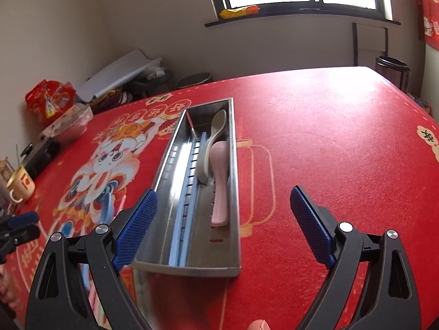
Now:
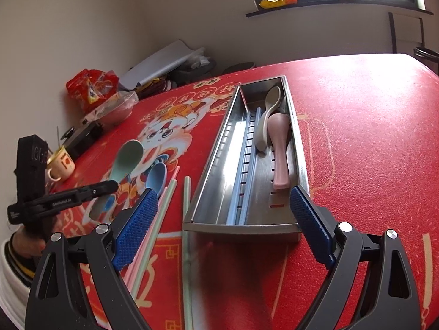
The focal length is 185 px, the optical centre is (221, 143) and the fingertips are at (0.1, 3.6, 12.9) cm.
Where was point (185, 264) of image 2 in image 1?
[138, 293]
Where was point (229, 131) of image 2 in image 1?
[174, 158]
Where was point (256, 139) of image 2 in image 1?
[199, 169]
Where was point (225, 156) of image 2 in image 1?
[169, 186]
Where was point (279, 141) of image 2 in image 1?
[220, 173]
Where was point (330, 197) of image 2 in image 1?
[269, 233]
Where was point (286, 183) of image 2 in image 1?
[224, 219]
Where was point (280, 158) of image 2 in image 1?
[220, 190]
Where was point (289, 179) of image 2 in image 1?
[227, 215]
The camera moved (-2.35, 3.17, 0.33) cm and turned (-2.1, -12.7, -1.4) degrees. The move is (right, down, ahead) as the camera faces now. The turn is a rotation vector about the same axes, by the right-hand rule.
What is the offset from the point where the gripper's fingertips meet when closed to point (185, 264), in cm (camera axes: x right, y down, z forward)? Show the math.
Match in image 1: (138, 293)
Lens distortion: too large to triangulate
Depth ≈ 13.9 cm
Right of the camera ≈ -3.3 cm
Down from the camera ≈ 11.0 cm
From the fingertips = (right, down, depth) - fingertips = (-3.3, 11.0, 13.9) - (0.1, 3.6, 12.9) = (-3.4, 7.4, 1.0) cm
Between the fingers? no
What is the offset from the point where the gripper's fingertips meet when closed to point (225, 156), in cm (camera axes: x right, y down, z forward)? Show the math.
Match in image 1: (169, 186)
Lens distortion: too large to triangulate
Depth ≈ 21.6 cm
Right of the camera = (x - centre x) · depth / focal length = (225 - 221) · 21.6 / 185 = 0.5 cm
Down from the camera = (y - centre y) · depth / focal length = (156 - 143) · 21.6 / 185 = 1.5 cm
From the fingertips = (right, down, depth) - fingertips = (0.5, 1.5, 21.6) - (0.1, 3.6, 12.9) = (0.4, -2.1, 8.7) cm
Between the fingers? no
